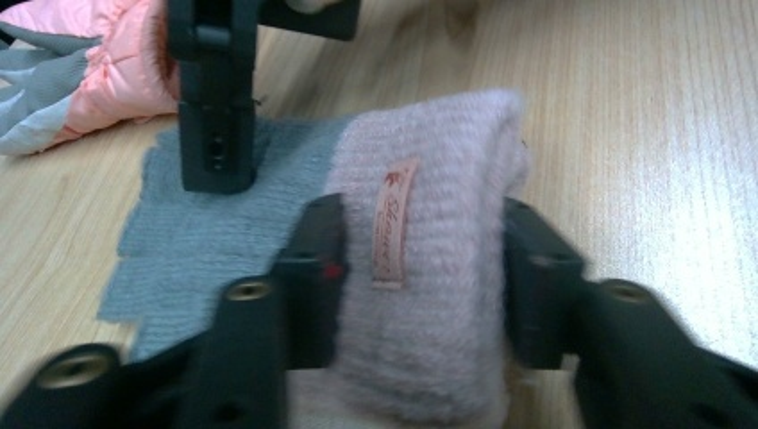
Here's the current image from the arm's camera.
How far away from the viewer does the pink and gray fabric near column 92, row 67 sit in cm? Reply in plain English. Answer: Roughly 20.0 centimeters.
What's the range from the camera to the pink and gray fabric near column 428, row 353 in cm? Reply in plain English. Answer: That's 9.3 centimeters.
